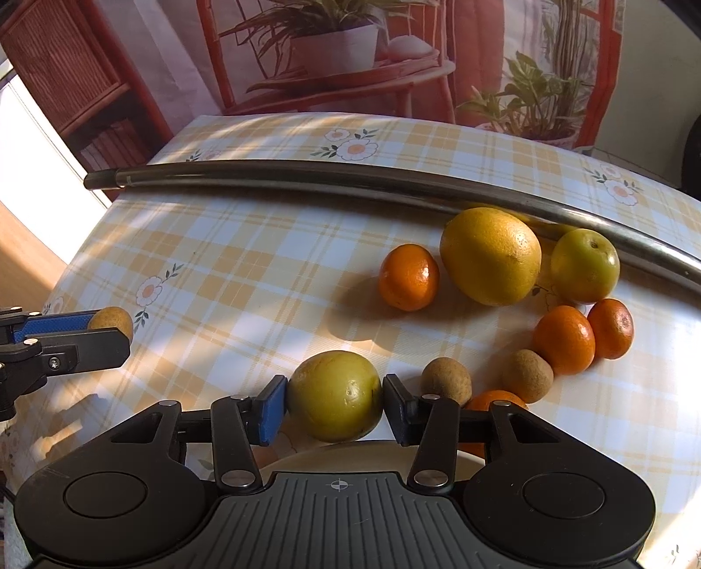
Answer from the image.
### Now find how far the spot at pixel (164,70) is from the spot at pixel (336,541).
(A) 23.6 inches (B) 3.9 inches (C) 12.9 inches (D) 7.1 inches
A

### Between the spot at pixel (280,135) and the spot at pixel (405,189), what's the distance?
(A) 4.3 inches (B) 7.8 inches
B

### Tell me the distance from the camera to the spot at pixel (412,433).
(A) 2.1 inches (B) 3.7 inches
B

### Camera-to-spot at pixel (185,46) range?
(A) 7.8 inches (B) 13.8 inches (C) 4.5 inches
B

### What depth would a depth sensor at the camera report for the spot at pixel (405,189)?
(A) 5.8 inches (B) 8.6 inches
B

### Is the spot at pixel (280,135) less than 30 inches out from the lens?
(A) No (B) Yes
B

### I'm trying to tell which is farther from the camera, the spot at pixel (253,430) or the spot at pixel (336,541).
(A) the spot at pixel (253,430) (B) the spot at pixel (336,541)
A

